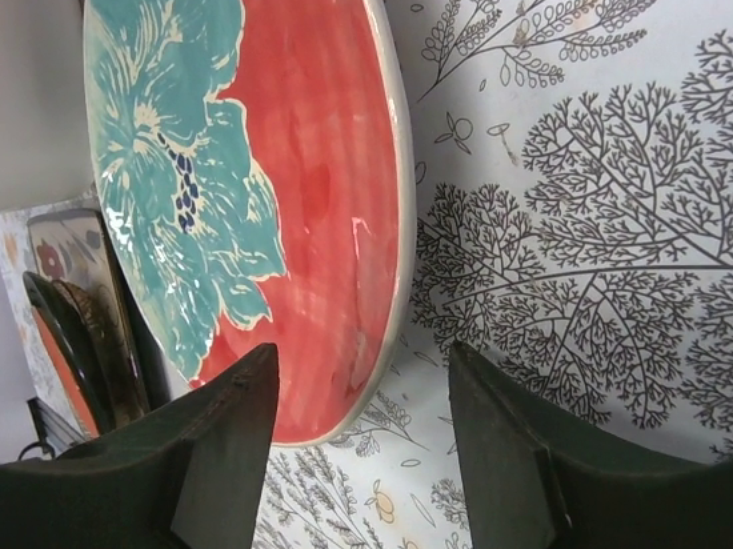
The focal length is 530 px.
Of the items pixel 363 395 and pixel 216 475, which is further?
pixel 363 395

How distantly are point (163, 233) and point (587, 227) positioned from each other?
208 mm

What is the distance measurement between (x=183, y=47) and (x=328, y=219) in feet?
0.344

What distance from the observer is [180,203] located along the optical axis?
0.249 meters

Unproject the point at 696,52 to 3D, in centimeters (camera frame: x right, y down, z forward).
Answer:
(6.3, -4.3, 10.0)

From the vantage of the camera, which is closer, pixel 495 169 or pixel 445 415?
pixel 495 169

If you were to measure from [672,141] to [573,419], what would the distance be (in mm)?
61

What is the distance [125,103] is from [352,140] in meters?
0.155

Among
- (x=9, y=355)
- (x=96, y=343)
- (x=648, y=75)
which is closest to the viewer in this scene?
(x=648, y=75)

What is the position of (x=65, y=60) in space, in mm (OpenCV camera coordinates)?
(-166, -118, 289)

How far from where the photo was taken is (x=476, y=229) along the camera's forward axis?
0.146m

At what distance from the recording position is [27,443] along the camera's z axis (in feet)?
2.711

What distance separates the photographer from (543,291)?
0.444ft

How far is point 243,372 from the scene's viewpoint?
11.7cm

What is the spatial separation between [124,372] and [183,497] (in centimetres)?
33.7

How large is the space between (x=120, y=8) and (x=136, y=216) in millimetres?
96

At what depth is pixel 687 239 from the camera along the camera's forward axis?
10.8cm

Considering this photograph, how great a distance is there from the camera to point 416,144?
6.06 inches

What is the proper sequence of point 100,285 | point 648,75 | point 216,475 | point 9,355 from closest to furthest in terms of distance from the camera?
point 216,475
point 648,75
point 100,285
point 9,355

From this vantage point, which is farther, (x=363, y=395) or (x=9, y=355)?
(x=9, y=355)

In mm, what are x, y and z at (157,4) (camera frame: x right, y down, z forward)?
(-84, -109, 212)

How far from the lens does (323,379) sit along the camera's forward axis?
0.593 feet

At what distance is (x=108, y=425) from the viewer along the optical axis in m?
0.360
